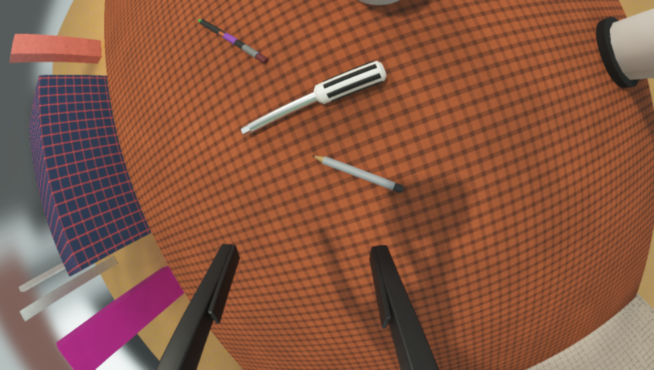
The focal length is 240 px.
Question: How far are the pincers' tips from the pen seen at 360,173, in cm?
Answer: 11.9 centimeters.

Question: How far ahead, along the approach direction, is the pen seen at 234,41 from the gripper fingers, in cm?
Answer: 18.0 centimeters.

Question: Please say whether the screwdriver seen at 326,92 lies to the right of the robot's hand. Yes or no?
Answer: Yes.

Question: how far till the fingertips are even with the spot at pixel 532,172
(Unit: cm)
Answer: 7.8 centimeters.

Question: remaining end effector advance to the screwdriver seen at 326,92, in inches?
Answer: 5.0 inches.

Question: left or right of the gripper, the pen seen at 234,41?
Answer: Left.

